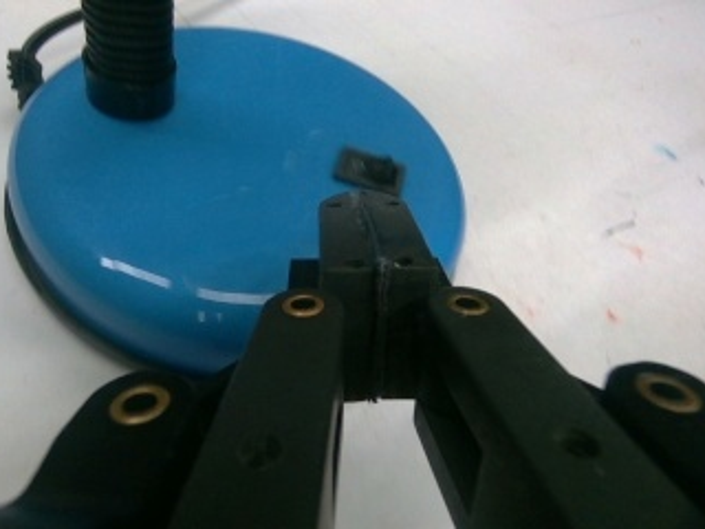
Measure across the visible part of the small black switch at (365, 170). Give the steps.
Actual span ≈ 2.1 cm
Opposite edges: (337, 163), (402, 179)
Span in the image = √((402 - 337)² + (179 - 163)²) = 67 px
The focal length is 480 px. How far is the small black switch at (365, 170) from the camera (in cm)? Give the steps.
Distance from the camera = focal length · actual span / span in the image = 480 · 2.1 / 67 = 15.0 cm
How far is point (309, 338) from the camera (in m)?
0.069
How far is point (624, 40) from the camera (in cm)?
33.8
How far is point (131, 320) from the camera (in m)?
0.112
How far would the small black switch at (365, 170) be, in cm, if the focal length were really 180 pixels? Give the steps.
Distance from the camera = focal length · actual span / span in the image = 180 · 2.1 / 67 = 5.6 cm
